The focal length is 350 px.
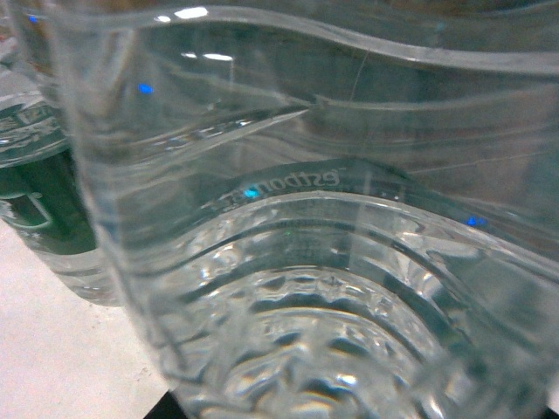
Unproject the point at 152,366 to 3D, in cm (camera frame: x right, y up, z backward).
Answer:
(-7.1, -8.0, -18.7)

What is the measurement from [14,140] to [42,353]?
13.6 cm

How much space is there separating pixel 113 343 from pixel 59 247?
0.071 m

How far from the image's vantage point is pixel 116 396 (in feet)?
0.598

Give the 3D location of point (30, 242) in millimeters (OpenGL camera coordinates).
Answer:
(-118, -11, -160)

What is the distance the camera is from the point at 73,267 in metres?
0.181

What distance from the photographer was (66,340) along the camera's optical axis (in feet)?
0.666

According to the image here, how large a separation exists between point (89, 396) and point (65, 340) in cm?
4.0

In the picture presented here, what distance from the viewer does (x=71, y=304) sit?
0.219 m

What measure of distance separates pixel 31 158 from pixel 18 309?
14.0 centimetres

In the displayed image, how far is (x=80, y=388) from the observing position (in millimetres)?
186

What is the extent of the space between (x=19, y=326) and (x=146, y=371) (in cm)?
8.9

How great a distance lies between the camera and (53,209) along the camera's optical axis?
0.144 m

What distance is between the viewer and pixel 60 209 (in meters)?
0.146

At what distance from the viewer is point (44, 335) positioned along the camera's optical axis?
0.675 ft

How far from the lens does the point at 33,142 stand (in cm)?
12.6

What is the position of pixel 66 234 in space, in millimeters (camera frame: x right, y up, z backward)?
(-97, -7, -155)
